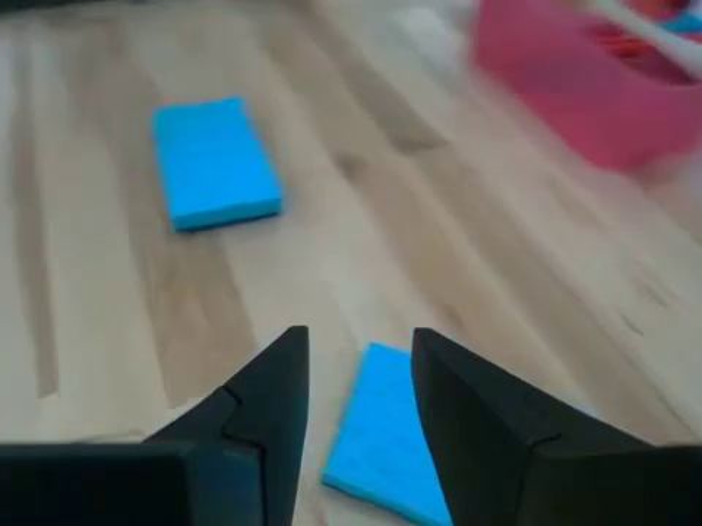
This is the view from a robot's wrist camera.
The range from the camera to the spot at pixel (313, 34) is 16 inches.
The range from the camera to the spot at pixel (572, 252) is 11 inches.
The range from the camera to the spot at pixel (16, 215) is 10 inches.
